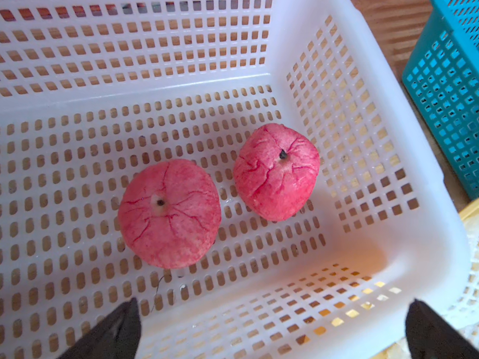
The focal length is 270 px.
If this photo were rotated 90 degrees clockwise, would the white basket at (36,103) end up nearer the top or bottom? top
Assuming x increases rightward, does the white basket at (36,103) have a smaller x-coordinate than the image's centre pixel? yes
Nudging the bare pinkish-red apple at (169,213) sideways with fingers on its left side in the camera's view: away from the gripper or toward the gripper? toward the gripper
